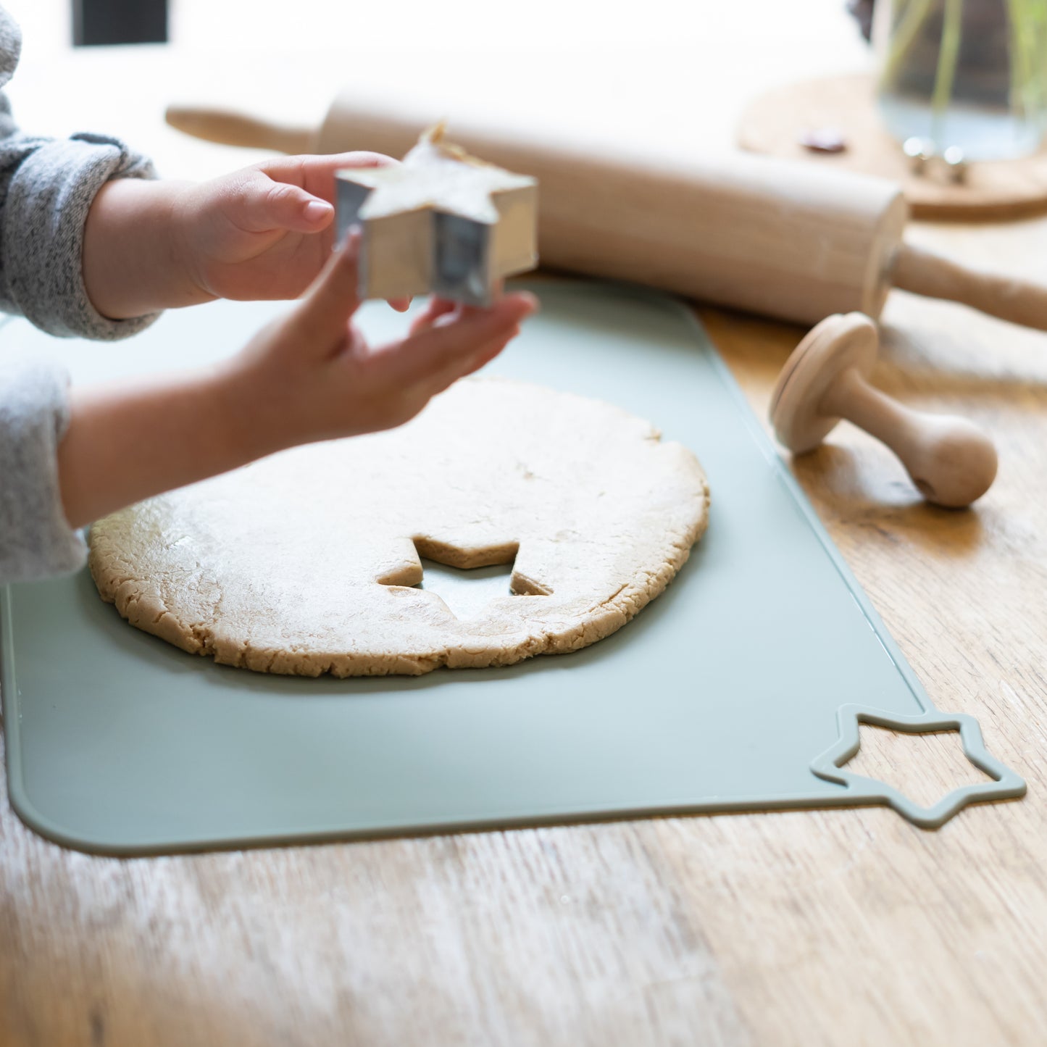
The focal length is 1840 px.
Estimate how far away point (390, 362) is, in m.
0.449
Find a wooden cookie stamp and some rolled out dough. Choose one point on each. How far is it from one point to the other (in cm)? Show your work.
Wooden cookie stamp: at (898, 426), depth ≈ 63.2 cm
Rolled out dough: at (400, 505), depth ≈ 58.5 cm
Gap across the image ≈ 17.0 cm
Depth gap = 63.2 - 58.5 = 4.7 cm
Straight-line distance = sqrt(gap across the image^2 + depth gap^2) = sqrt(17.0^2 + 4.7^2) = 17.6 cm
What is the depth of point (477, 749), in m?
0.502
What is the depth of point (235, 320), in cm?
72.6
